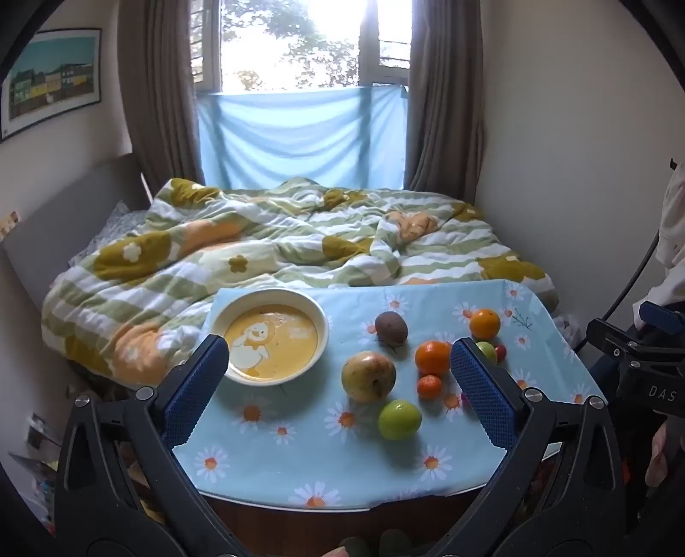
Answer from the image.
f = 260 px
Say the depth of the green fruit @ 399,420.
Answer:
26.7 centimetres
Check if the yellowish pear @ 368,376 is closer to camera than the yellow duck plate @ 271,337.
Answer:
yes
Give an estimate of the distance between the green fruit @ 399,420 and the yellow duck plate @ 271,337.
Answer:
24.8 centimetres
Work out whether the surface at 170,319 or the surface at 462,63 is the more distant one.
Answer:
the surface at 462,63
